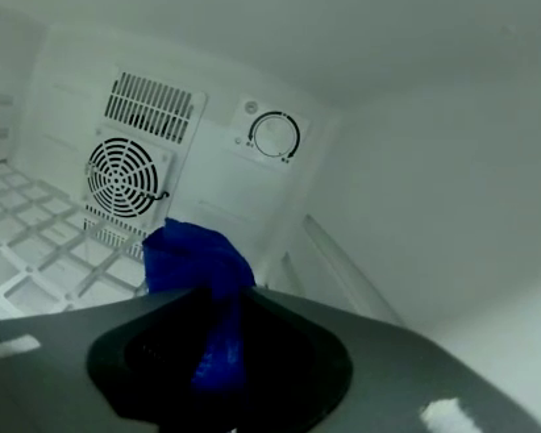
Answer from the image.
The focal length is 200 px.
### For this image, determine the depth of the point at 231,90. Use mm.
roughly 149 millimeters

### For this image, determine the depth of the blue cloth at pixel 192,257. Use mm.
roughly 115 millimeters

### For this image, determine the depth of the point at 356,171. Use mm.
roughly 135 millimeters

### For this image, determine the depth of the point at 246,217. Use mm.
roughly 192 millimeters

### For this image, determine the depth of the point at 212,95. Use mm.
roughly 148 millimeters

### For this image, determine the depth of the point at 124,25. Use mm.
roughly 93 millimeters

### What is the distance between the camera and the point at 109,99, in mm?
roughly 130 millimeters

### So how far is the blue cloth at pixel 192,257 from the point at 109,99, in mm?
roughly 172 millimeters

